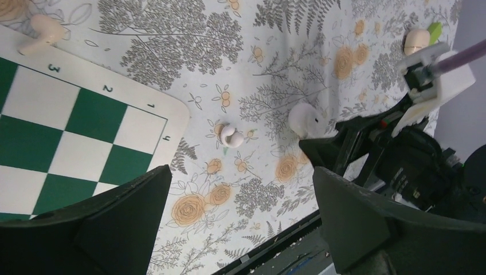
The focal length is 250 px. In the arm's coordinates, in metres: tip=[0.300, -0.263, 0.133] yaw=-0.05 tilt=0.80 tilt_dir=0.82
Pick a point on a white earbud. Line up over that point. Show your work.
White earbud: at (231, 137)
Where the gripper would land: (174, 129)
Gap right in the picture ≈ 0.063 m
Gap up in the picture ≈ -0.018 m
Picture right, in the arm's axes = (cos(yaw), sin(yaw)) = (cos(-0.05), sin(-0.05)) = (0.999, -0.050)
Picture up, in the arm's axes = (-sin(yaw), cos(yaw)) = (0.050, 0.999)
Move = gap right × picture right + gap up × picture up = 0.063 × (0.999, -0.050) + (-0.018) × (0.050, 0.999) = (0.062, -0.021) m
New position = tip + move = (0.300, -0.263) + (0.062, -0.021) = (0.362, -0.284) m
Length of the move = √(0.062² + (-0.021)²) = 0.065 m
Lined up to begin with (within 0.02 m)? 0.065 ≥ 0.02, so no
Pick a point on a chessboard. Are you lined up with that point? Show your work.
Chessboard: at (93, 127)
Where the gripper would land: (174, 129)
Gap right in the picture ≈ -0.069 m
Gap up in the picture ≈ 0.012 m
Picture right, in the arm's axes = (cos(yaw), sin(yaw)) = (cos(-0.05), sin(-0.05)) = (0.999, -0.050)
Picture up, in the arm's axes = (-sin(yaw), cos(yaw)) = (0.050, 0.999)
Move = gap right × picture right + gap up × picture up = -0.069 × (0.999, -0.050) + 0.012 × (0.050, 0.999) = (-0.068, 0.015) m
New position = tip + move = (0.300, -0.263) + (-0.068, 0.015) = (0.232, -0.248) m
Length of the move = √((-0.068)² + 0.015²) = 0.070 m
Lined up (within 0.02 m)? 0.070 ≥ 0.02, so no
